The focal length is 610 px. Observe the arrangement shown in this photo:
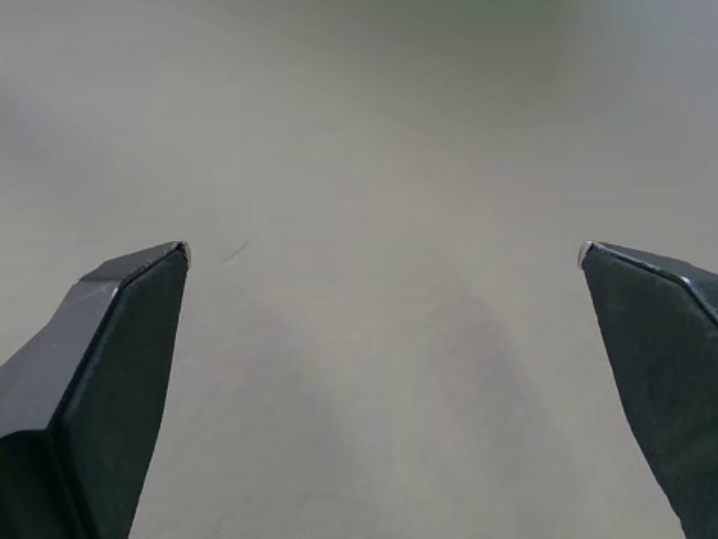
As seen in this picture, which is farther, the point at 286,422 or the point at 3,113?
the point at 3,113

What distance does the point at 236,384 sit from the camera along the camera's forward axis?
5.10 inches

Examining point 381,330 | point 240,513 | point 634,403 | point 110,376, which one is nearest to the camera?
point 110,376

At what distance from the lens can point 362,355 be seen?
0.14m

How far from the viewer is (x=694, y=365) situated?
0.250 feet

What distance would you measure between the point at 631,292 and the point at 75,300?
7.8cm

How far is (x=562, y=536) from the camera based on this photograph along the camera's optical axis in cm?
12.3

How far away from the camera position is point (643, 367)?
8.7 centimetres

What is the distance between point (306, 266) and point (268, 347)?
0.03 m

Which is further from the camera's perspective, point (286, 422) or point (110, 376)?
point (286, 422)

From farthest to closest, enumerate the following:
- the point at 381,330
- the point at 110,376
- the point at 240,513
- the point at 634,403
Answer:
1. the point at 381,330
2. the point at 240,513
3. the point at 634,403
4. the point at 110,376

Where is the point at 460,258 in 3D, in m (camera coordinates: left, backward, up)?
(-0.027, -0.164, 0.003)

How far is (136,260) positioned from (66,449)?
35 millimetres

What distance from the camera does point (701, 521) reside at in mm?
75

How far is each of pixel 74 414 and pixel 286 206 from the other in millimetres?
108

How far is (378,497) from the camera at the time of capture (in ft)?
0.40

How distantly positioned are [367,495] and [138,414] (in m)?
0.06

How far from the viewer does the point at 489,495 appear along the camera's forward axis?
4.96 inches

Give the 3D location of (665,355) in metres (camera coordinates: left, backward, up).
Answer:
(-0.041, -0.082, -0.011)

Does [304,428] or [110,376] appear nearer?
[110,376]

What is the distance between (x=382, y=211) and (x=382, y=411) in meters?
0.06

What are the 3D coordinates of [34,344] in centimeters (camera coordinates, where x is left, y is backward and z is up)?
(3.7, -6.8, -0.9)

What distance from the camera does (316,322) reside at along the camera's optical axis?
0.14 m
